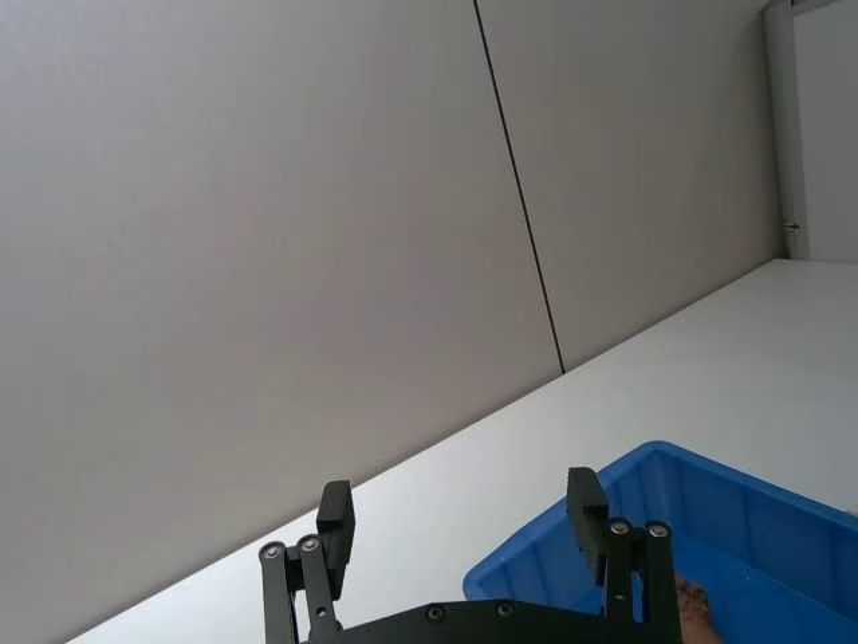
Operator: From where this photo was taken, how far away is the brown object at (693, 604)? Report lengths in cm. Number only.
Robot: 29.3
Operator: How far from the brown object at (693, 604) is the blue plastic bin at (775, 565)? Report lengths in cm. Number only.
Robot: 6.6
